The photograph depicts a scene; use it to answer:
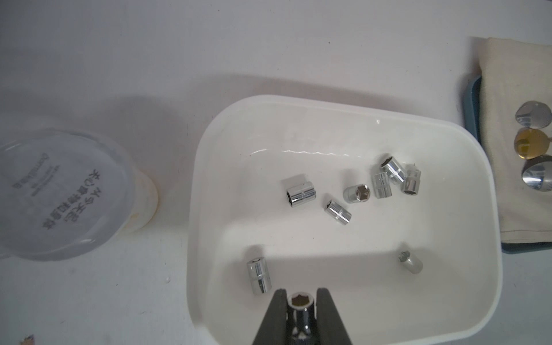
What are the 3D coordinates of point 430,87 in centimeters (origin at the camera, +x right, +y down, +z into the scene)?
(19.1, -11.9, 26.1)

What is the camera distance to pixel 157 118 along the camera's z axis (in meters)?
0.18

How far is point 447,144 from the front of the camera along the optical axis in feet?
0.62

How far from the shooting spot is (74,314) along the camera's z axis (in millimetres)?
152

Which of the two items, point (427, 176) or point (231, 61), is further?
point (427, 176)

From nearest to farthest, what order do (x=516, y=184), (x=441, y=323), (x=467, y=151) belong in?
(x=441, y=323) → (x=467, y=151) → (x=516, y=184)

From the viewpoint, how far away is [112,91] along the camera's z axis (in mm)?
178

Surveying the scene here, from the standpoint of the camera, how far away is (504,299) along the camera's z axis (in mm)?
237

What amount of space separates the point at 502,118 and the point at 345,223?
0.26 meters

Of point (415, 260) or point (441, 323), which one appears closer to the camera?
point (441, 323)

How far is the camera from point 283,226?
7.59 inches

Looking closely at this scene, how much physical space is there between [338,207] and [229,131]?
0.13m

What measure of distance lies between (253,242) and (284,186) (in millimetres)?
60

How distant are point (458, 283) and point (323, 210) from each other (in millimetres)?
140

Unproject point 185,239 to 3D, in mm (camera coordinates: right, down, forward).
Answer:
(-93, 48, 174)

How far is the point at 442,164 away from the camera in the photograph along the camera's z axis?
0.676 ft

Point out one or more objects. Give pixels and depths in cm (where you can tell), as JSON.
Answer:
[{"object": "storage box", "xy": [343, 268], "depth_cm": 20.1}, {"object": "clear cup", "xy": [60, 193]}]

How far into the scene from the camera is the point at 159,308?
0.16 meters
